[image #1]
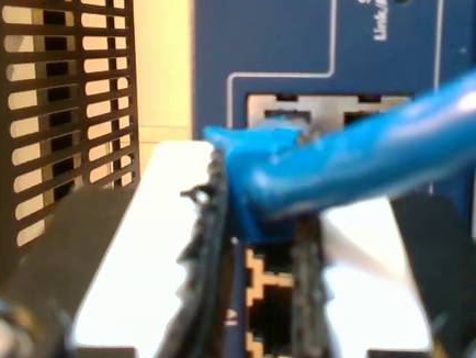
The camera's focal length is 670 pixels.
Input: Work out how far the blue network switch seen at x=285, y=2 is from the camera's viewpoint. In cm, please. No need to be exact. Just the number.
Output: 10
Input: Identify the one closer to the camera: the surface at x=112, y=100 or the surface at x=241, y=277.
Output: surface at x=241, y=277
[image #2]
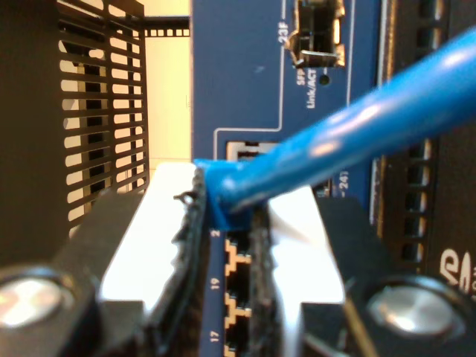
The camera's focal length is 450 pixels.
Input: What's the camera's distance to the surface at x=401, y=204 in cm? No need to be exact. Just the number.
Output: 10
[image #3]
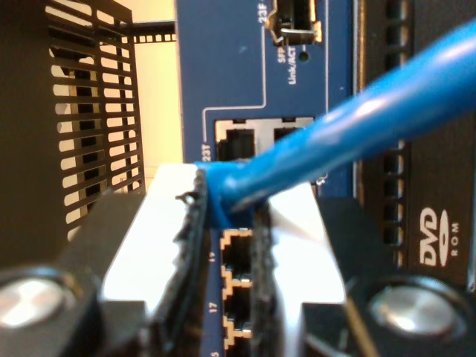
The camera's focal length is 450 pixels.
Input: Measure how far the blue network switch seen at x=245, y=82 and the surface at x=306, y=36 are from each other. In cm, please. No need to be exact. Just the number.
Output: 2
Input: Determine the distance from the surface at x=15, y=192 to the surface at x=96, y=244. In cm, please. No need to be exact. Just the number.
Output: 25
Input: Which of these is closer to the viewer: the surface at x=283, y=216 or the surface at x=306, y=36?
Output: surface at x=283, y=216
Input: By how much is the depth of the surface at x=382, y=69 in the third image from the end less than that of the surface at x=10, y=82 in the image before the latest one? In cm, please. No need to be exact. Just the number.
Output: 18
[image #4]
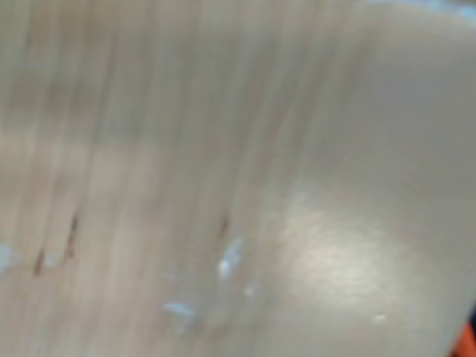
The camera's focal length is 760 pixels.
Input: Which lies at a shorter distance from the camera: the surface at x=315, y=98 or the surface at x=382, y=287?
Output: surface at x=315, y=98
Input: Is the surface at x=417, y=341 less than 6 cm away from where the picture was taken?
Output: Nope
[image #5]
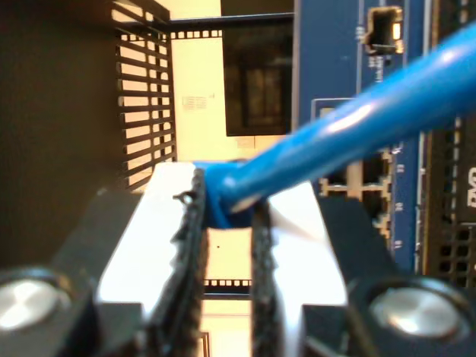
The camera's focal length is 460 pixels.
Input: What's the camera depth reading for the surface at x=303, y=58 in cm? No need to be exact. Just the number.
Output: 17
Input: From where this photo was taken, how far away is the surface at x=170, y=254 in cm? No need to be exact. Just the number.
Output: 8
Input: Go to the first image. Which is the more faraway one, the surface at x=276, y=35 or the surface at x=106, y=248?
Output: surface at x=276, y=35
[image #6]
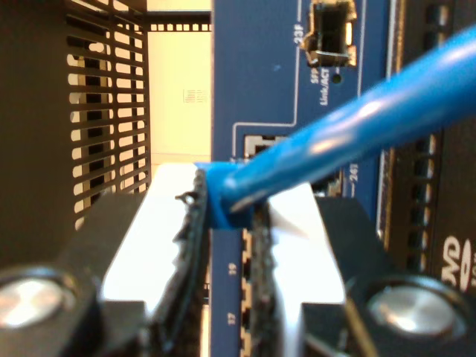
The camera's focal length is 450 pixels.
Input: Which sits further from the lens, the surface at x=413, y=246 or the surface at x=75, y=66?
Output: surface at x=75, y=66
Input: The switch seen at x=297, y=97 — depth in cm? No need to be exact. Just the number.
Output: 12
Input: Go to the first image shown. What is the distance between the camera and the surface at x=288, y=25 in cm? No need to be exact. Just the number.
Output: 10
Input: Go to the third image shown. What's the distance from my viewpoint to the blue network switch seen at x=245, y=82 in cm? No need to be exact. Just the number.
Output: 12
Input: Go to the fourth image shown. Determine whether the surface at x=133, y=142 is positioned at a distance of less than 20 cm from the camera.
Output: Yep
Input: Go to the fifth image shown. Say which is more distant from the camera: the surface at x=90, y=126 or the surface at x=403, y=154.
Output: surface at x=90, y=126
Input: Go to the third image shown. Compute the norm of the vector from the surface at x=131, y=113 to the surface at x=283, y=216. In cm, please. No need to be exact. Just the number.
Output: 44
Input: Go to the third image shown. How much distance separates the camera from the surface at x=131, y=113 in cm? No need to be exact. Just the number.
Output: 50
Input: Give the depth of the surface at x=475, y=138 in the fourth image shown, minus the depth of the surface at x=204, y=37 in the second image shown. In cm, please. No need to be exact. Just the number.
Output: 2
